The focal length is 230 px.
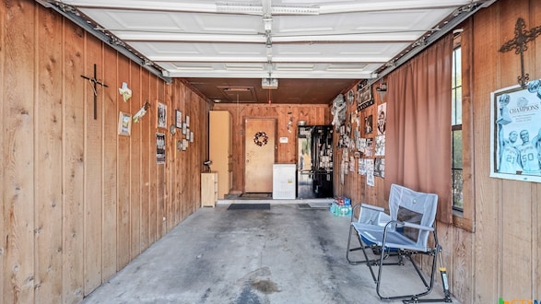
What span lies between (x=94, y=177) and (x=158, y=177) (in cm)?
118

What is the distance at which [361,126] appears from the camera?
3887 mm

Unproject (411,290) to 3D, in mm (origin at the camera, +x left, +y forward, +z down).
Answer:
(-1255, 2022, 1236)

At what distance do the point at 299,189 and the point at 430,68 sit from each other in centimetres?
393

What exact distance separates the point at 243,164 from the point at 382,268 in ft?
15.5

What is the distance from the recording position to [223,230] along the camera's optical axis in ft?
11.9

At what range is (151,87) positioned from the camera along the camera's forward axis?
3.10 m

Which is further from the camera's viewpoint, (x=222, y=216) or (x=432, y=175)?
(x=222, y=216)

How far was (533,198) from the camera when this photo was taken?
1356 mm

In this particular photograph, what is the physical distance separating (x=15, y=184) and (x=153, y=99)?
6.35 feet

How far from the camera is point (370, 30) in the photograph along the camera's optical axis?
77.9 inches

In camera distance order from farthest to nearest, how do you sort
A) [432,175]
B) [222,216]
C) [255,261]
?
1. [222,216]
2. [255,261]
3. [432,175]

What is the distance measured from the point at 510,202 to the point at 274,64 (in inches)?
95.1

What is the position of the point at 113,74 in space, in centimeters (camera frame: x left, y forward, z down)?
(158, 236, -78)

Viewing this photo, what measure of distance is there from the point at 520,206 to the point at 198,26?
260 cm

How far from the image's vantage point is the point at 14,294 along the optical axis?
1422 mm

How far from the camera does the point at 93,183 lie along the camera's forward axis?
6.86 feet

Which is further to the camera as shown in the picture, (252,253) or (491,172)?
(252,253)

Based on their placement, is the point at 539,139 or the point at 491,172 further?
the point at 491,172

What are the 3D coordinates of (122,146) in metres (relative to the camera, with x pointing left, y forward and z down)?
(1.59, 2.49, -0.06)

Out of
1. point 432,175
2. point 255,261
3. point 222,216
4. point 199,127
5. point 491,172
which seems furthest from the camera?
point 199,127

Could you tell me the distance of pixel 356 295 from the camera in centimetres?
196

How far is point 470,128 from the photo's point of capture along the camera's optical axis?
5.85 feet
